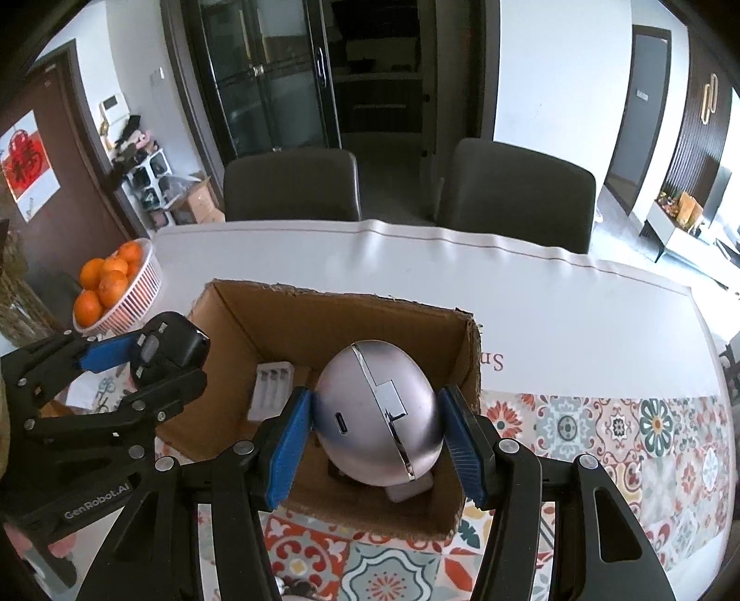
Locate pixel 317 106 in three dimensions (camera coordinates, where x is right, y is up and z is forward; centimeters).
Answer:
(-27.8, 103.1, 108.6)

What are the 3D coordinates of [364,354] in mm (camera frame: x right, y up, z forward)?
(-4, -15, 114)

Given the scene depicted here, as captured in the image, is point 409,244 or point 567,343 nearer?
point 567,343

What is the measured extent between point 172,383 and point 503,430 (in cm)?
31.0

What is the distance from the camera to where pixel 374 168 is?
2.142 metres

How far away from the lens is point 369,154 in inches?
92.81

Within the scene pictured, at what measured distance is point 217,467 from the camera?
0.213 feet

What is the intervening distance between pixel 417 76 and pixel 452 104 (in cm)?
173.5

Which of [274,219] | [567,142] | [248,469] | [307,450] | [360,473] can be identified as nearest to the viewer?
[248,469]

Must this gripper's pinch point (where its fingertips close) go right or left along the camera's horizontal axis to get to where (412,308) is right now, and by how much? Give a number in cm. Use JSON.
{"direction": "right", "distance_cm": 2.6}

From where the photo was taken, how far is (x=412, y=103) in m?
2.335

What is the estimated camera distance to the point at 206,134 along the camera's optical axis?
1.174m

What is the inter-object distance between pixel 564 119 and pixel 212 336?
4.570 feet

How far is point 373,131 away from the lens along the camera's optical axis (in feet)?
8.807

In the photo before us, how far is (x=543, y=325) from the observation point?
35.5cm

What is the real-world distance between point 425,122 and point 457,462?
1539mm

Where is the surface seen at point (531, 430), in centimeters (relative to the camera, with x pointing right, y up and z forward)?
(18.1, -12.9, 27.3)

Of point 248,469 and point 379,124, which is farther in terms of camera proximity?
point 379,124

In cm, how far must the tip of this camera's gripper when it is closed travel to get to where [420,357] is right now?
12.0

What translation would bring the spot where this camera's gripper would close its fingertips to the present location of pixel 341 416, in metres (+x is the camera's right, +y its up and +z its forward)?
(-0.014, -0.001, -0.025)

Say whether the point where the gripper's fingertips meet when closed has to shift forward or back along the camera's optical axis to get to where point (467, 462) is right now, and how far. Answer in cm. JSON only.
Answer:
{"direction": "back", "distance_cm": 5.0}

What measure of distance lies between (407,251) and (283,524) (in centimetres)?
42.9

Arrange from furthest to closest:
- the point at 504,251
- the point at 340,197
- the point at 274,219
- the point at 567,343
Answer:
the point at 274,219 > the point at 340,197 > the point at 504,251 > the point at 567,343

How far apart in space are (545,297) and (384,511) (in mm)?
370

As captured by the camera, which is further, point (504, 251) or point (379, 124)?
point (379, 124)

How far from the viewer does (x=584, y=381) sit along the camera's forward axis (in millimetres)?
298

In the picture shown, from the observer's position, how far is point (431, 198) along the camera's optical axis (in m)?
1.528
